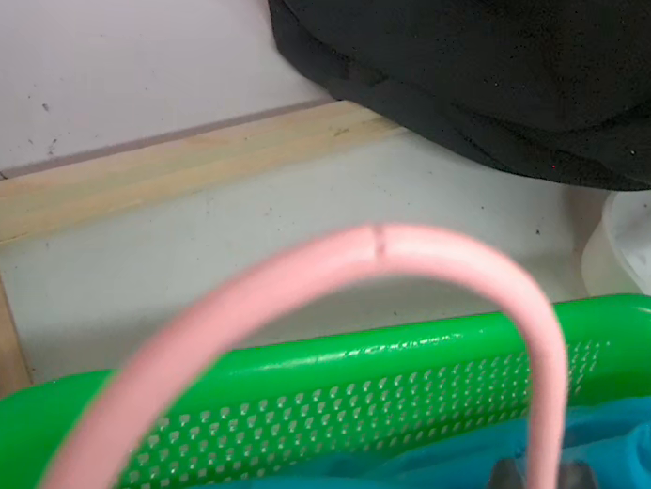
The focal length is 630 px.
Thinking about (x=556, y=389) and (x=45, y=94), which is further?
(x=45, y=94)

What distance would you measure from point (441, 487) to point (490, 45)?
264 mm

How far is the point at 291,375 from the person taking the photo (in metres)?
0.289

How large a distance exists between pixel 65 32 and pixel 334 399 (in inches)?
12.50

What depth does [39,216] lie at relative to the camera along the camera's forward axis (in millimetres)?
389

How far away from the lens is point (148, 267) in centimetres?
40.8

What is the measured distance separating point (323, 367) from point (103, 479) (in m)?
0.223

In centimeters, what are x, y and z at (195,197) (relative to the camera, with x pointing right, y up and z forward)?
(-7.3, 3.0, 43.3)

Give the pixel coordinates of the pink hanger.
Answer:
(307, 271)

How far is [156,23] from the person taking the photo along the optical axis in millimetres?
499

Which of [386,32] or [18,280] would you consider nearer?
[18,280]

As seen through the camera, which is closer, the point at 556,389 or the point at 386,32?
the point at 556,389

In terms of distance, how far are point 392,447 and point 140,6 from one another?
350 mm

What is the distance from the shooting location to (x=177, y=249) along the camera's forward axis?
0.416 m

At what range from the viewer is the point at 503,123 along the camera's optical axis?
418 millimetres

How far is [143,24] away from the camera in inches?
19.57

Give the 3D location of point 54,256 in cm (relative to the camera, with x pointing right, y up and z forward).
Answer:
(-13.5, -0.1, 40.4)

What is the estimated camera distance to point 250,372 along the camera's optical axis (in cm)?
28.4
